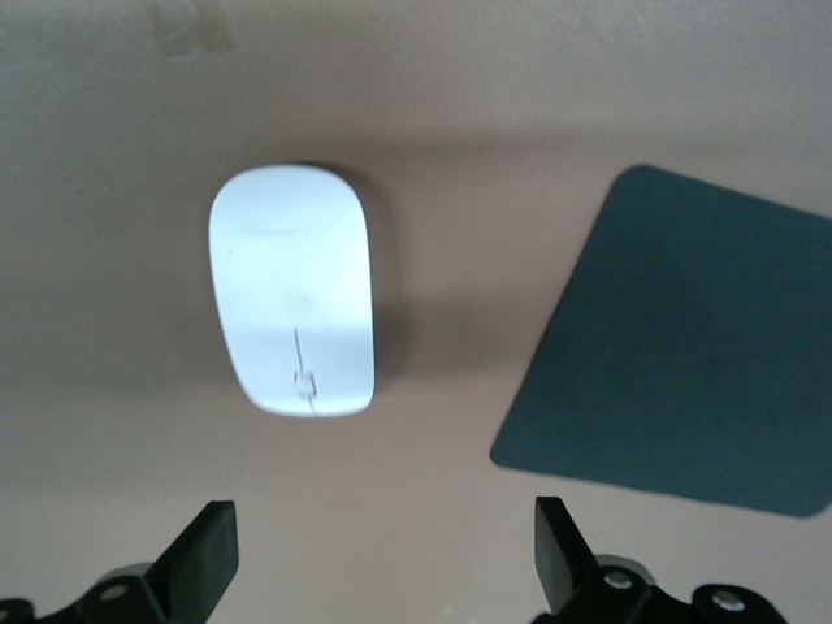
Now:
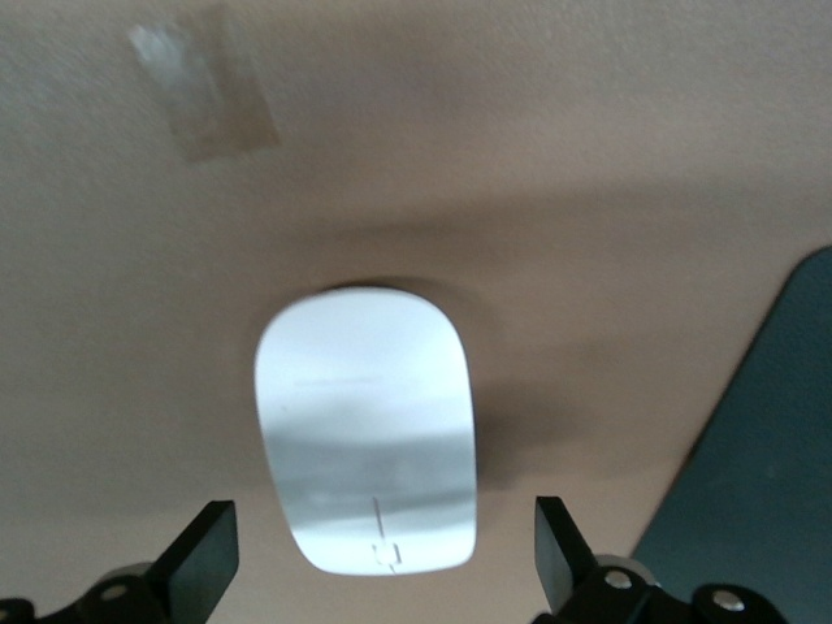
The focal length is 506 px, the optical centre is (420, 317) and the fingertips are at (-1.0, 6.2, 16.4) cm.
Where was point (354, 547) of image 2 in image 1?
[281, 380]
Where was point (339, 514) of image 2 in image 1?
[269, 345]
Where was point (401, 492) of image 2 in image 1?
[315, 329]
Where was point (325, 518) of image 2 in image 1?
[258, 348]
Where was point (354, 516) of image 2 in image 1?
[280, 348]
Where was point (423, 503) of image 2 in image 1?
[332, 342]
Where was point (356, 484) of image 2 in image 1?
[282, 317]
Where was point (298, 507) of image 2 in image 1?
[238, 337]
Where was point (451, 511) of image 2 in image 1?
[354, 351]
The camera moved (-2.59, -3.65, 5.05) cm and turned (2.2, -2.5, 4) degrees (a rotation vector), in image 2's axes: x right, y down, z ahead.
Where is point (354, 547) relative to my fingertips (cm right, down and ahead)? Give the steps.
Match in image 1: (281, 380)
Lens distortion: small
Without the rotation = (281, 380) rotated by (-2.2, 2.5, -4) degrees = (309, 408)
Parallax in y = 408 - 547 = -139 px
Pixels from centre = 408 - 317 = 91 px
Depth = (focal length × move down - pixels from centre × move ahead) / parallax = (506 × (-3.65) - 91 × 5.05) / (-139) = (-1846.9 - 459.55) / (-139) = -2306.45 / (-139) = 16.6 cm
Right of the camera = (x - centre x) × depth / focal length = (354 - 420) × 16.6 / 506 = -2.2 cm
Down from the camera = (y - centre y) × depth / focal length = (547 - 317) × 16.6 / 506 = 7.5 cm
Offset = (right, down, depth) - fingertips = (-2.2, 7.5, 16.6) - (-1.0, 6.2, 16.4) = (-1.2, 1.3, 0.2) cm
Between the fingers? maybe
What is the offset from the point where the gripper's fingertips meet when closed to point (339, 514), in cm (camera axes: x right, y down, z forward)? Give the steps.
Match in image 1: (269, 345)
Lens distortion: small
Without the rotation = (269, 345) rotated by (-2.2, 2.5, -4) degrees = (295, 374)
Parallax in y = 374 - 514 = -140 px
Pixels from centre = 374 - 317 = 57 px
Depth = (focal length × move down - pixels from centre × move ahead) / parallax = (506 × (-3.65) - 57 × 5.05) / (-140) = (-1846.9 - 287.85) / (-140) = -2134.75 / (-140) = 15.2 cm
Right of the camera = (x - centre x) × depth / focal length = (339 - 420) × 15.2 / 506 = -2.4 cm
Down from the camera = (y - centre y) × depth / focal length = (514 - 317) × 15.2 / 506 = 5.9 cm
Offset = (right, down, depth) - fingertips = (-2.4, 5.9, 15.2) - (-1.0, 6.2, 16.4) = (-1.4, -0.3, -1.2) cm
Between the fingers? yes
